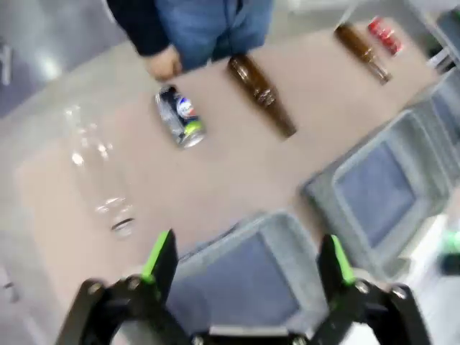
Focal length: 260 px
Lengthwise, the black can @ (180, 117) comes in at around 5 in.
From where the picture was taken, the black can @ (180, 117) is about 17 in away.
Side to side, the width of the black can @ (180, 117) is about 2 in.
